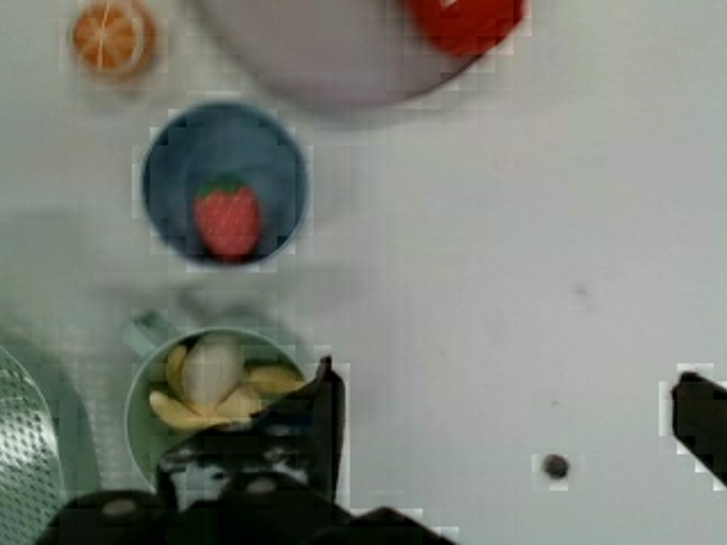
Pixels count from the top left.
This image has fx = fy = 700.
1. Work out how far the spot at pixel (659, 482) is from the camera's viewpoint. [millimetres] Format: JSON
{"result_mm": 489}
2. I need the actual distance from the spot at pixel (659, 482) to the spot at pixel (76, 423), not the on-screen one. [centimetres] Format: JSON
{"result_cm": 41.0}
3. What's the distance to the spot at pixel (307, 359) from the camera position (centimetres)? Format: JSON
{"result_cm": 49.5}
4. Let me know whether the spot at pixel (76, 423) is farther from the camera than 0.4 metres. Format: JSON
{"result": true}
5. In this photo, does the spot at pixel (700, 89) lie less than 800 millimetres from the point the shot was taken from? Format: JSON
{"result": true}
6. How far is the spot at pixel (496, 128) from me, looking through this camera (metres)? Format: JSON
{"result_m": 0.492}
